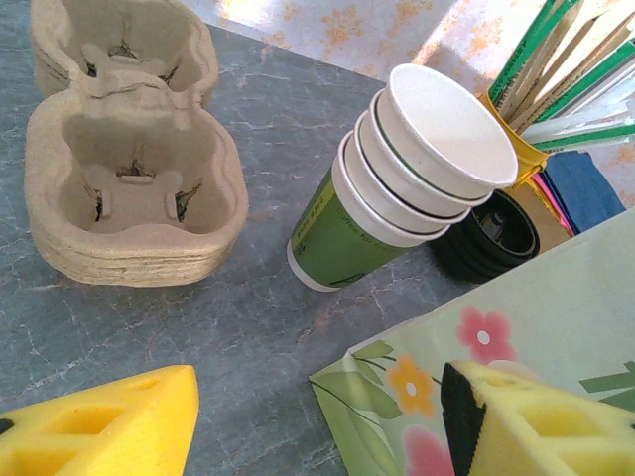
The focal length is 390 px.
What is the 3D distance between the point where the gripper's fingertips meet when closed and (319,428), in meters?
0.187

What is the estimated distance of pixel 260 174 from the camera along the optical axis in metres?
0.348

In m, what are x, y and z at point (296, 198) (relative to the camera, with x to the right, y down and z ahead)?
(-0.015, -0.036, 0.353)

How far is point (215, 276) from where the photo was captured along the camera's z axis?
277mm

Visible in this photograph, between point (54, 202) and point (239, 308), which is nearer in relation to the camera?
point (54, 202)

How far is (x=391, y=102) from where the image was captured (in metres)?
0.194

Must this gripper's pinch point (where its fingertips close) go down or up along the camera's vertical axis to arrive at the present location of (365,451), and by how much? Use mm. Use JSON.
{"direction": "down", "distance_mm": 89}

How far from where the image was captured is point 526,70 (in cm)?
39.8

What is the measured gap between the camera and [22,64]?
11.47 inches

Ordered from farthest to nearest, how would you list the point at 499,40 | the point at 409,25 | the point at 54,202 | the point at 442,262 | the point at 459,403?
the point at 499,40 → the point at 409,25 → the point at 442,262 → the point at 54,202 → the point at 459,403

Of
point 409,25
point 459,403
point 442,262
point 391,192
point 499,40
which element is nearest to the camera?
point 459,403

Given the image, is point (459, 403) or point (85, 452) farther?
point (459, 403)

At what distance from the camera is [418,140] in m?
0.183

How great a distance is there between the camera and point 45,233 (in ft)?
0.557

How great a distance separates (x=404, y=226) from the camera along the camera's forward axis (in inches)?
8.70

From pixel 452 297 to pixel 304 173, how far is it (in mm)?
190

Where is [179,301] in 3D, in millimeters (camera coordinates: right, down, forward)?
(-88, 41, 256)

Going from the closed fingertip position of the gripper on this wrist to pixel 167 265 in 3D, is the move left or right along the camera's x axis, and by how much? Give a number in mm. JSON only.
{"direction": "left", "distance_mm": 74}

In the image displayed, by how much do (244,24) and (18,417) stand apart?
490 millimetres

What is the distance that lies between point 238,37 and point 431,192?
1.153ft

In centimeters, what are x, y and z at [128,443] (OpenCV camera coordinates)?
(-3.0, 3.4, 6.4)

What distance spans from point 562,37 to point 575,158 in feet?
0.755

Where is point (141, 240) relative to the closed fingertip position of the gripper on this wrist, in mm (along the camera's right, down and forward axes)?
(-82, -34, 89)

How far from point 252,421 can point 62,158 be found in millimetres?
181

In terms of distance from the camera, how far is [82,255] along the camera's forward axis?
175 mm

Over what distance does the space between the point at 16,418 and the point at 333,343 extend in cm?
24.2

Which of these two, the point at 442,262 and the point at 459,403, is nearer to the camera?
the point at 459,403
